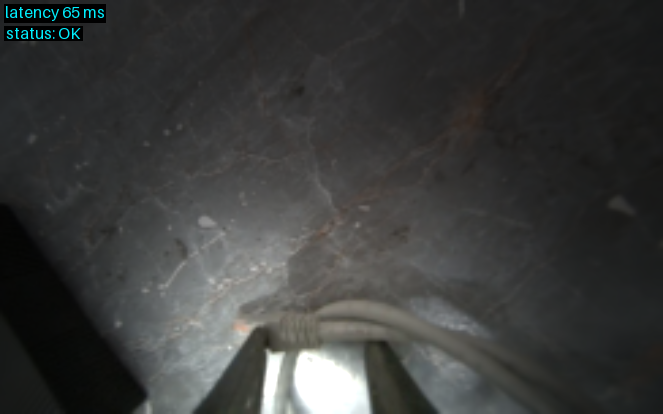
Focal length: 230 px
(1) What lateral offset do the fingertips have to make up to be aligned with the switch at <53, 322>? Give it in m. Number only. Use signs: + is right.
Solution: -0.135
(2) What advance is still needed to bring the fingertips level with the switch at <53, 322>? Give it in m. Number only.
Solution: 0.021
